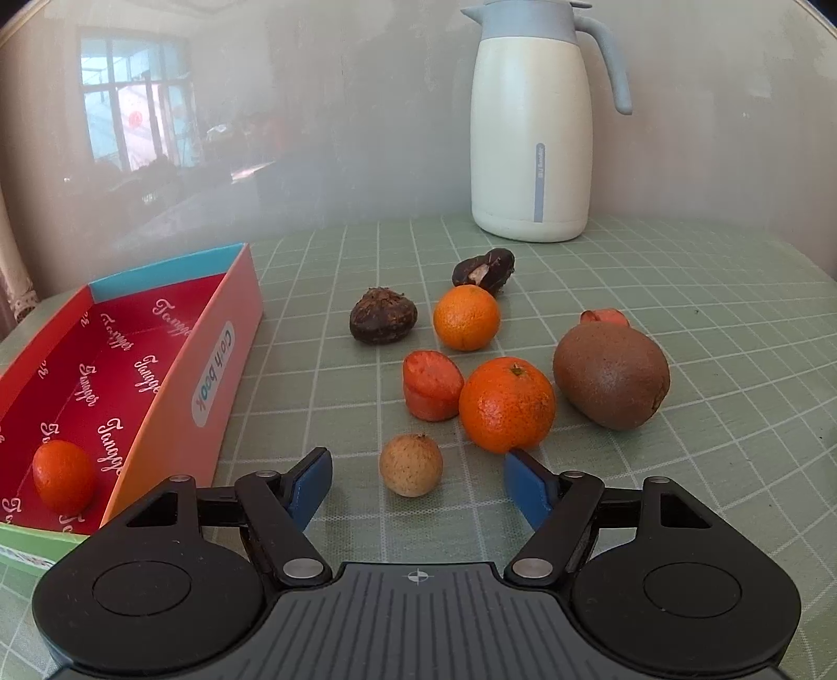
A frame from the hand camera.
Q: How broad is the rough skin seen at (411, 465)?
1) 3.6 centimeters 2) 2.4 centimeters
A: 2) 2.4 centimeters
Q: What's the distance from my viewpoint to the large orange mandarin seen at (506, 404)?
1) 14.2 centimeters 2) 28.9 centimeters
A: 1) 14.2 centimeters
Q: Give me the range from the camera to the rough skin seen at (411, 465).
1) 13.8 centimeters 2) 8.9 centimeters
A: 1) 13.8 centimeters
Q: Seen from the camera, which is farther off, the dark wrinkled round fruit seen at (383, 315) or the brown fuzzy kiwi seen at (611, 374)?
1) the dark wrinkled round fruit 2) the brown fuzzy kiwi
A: 1) the dark wrinkled round fruit
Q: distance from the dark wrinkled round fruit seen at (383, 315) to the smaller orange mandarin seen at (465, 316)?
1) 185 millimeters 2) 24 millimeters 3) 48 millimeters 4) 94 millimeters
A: 3) 48 millimeters
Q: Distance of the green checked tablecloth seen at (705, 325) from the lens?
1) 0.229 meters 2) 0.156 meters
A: 1) 0.229 meters
